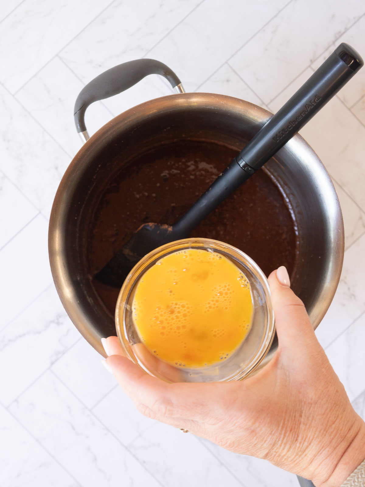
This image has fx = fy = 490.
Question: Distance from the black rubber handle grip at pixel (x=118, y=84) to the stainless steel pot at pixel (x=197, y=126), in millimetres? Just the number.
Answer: 71

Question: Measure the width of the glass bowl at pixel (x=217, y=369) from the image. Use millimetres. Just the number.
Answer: 98

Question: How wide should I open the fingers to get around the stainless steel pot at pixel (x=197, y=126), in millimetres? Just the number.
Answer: 223

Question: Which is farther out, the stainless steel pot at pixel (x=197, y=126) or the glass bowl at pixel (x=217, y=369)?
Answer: stainless steel pot

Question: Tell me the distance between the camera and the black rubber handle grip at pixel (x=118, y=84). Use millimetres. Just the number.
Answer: 367

